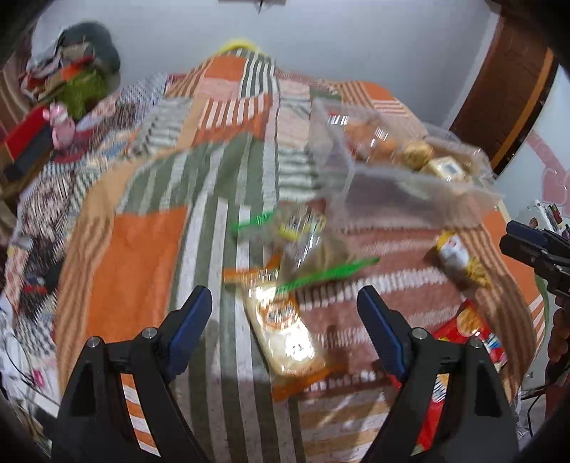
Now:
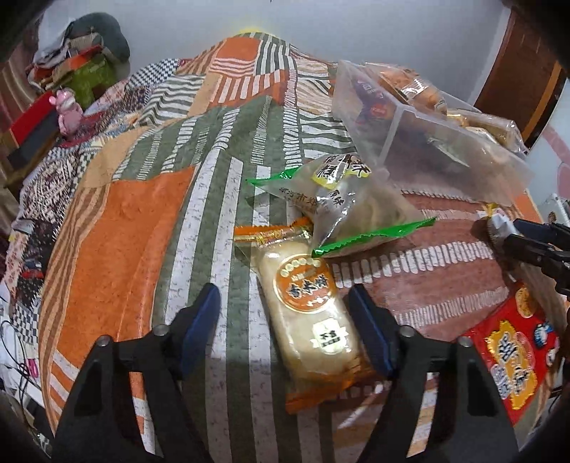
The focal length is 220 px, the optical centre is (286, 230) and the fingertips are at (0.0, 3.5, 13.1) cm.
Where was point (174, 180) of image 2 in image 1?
[170, 219]
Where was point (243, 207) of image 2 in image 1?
[229, 244]
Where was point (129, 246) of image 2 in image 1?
[137, 275]
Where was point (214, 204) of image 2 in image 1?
[206, 244]
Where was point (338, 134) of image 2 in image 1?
[311, 170]
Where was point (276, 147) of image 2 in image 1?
[256, 188]
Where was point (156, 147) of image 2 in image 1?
[152, 183]
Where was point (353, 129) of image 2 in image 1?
[323, 167]
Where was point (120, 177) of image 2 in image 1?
[123, 212]
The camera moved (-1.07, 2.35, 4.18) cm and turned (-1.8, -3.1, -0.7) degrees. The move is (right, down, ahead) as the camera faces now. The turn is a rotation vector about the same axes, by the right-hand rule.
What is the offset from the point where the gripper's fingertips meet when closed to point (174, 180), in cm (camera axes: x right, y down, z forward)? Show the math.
Match in image 1: (170, 219)
Lens distortion: too large to triangulate
Depth by eye ~ 17.4 cm
Right of the camera ~ -10.0 cm
Down from the camera ~ -4.5 cm
From the fingertips = (right, down, depth) - fingertips = (-10.0, -4.5, 17.4) - (0.0, 3.5, 13.1) = (-10.0, -8.0, 4.3) cm
Would closing now pinch that exact spot? no
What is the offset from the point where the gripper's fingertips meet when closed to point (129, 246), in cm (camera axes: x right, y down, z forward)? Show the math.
Match in image 1: (137, 275)
Lens distortion: too large to triangulate
Depth by eye ~ 13.9 cm
Right of the camera ~ -12.2 cm
Down from the camera ~ 1.2 cm
From the fingertips = (right, down, depth) - fingertips = (-12.2, 1.2, 13.9) - (0.0, 3.5, 13.1) = (-12.2, -2.3, 0.8) cm
Would closing now pinch that exact spot? no
